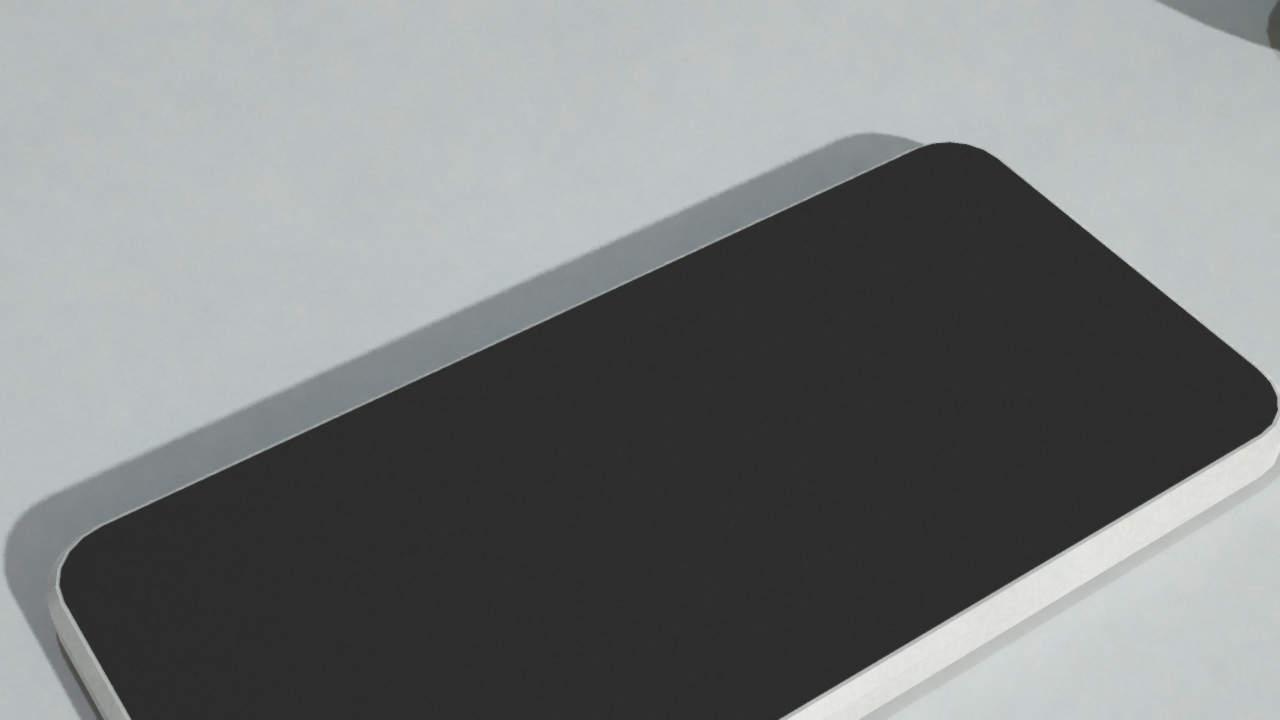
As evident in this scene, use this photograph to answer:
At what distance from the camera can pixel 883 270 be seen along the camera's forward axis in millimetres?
266

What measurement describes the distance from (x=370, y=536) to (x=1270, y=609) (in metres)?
0.112

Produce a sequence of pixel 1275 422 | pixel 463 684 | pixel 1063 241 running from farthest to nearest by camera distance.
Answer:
pixel 1063 241, pixel 1275 422, pixel 463 684

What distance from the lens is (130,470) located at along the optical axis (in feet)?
0.824

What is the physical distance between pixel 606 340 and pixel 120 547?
69 millimetres

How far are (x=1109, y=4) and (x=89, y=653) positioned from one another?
0.201m

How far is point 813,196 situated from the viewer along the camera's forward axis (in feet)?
0.909

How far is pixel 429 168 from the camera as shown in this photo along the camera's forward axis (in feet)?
0.963

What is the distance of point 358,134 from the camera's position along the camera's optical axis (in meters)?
0.299

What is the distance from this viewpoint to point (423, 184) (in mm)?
291

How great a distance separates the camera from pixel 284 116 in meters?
0.302

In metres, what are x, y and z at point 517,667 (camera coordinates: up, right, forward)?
(-0.036, -0.014, 0.220)

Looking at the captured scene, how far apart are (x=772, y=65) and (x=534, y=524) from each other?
110 mm

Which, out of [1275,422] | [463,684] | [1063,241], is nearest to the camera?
[463,684]

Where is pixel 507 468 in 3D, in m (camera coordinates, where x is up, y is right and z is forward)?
(-0.014, -0.017, 0.241)

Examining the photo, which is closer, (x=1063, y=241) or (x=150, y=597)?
(x=150, y=597)

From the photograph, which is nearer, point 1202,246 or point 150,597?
point 150,597

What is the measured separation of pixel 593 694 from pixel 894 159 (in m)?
0.104

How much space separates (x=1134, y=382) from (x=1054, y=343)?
0.012 m

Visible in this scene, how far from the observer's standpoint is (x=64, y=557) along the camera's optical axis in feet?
0.757

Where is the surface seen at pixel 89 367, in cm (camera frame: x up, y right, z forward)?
(-0.1, -7.7, 26.4)

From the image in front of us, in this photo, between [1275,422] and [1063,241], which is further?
[1063,241]

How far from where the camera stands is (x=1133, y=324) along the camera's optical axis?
0.848ft
